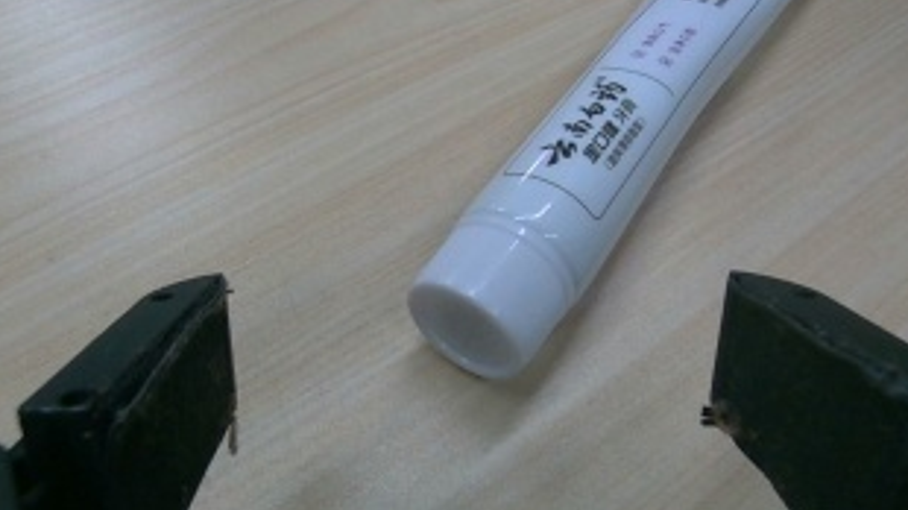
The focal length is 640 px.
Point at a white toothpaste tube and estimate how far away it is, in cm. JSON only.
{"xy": [505, 279], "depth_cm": 11.8}
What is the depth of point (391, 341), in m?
0.141
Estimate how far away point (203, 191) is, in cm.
16.6
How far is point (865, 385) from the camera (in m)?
0.067
